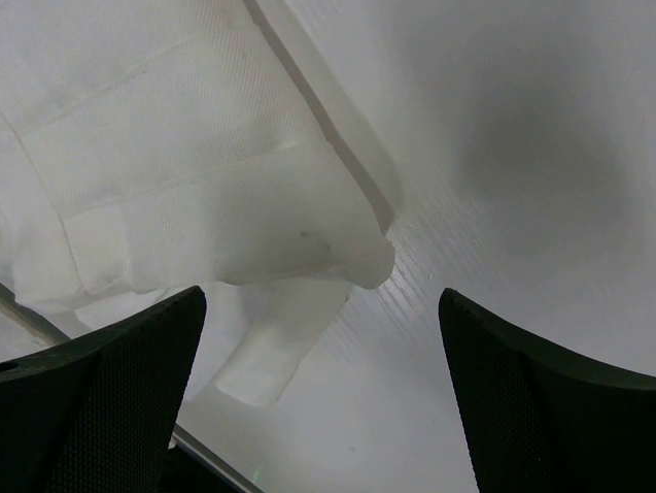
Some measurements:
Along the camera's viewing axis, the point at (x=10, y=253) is twenty centimetres out.
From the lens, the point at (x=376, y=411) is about twenty-six centimetres away.
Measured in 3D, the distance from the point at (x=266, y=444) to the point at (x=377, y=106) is twenty-six centimetres.
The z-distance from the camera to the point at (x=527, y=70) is thirteen centimetres.
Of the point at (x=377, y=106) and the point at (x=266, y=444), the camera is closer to the point at (x=377, y=106).
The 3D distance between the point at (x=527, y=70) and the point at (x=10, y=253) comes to twenty-four centimetres.
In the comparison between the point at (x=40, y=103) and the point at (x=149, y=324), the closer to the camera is the point at (x=149, y=324).
